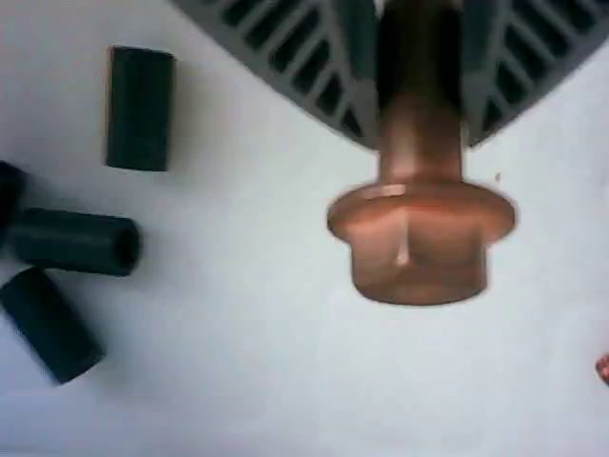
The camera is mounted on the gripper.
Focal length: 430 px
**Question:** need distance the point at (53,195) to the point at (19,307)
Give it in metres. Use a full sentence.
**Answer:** The estimated distance from the point at (19,307) to the point at (53,195) is 0.064 metres.

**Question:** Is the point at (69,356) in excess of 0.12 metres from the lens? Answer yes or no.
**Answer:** yes

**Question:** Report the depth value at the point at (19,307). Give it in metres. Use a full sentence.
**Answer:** The point at (19,307) appears at a camera distance of 0.229 metres.

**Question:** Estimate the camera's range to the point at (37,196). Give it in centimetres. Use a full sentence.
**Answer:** Relative to the camera, the point at (37,196) sits at a depth of 24.5 centimetres.

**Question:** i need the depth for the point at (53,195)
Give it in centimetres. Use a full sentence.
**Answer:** The camera is separated from the point at (53,195) by 24.6 centimetres.

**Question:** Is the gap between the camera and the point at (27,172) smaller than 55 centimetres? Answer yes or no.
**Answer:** yes

